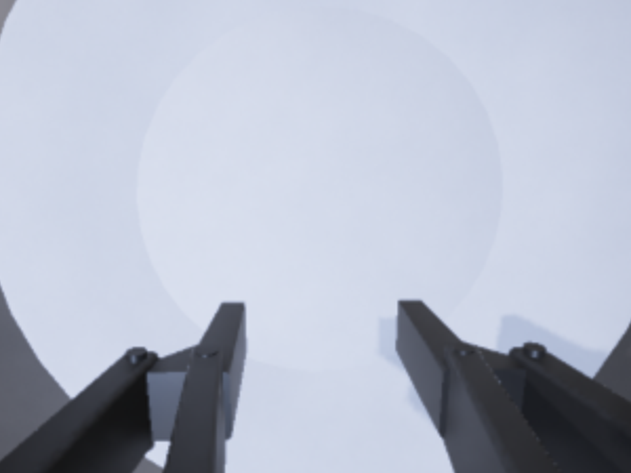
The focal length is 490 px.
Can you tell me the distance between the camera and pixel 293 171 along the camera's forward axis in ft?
0.650

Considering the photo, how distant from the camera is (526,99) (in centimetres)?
19.3

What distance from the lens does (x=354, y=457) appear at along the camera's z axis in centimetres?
21.3

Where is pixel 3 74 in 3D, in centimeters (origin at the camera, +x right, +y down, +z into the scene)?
(-11.3, -5.9, 17.0)

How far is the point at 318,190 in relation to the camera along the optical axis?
0.200m

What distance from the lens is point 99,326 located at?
7.80 inches

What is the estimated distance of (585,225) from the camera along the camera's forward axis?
19.9cm

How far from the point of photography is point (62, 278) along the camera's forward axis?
0.192 m

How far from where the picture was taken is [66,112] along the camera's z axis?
180 mm

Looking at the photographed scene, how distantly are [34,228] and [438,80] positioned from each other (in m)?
0.169

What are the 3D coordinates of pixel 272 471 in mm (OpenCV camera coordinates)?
(-19, 103, 211)

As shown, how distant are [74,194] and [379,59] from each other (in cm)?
13.1
